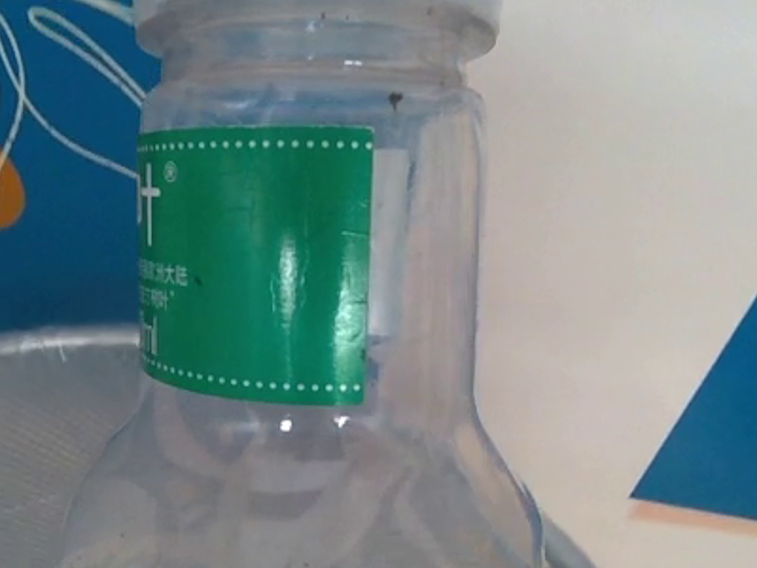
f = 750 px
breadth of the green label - 2.5 centimeters
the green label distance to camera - 7.1 centimeters
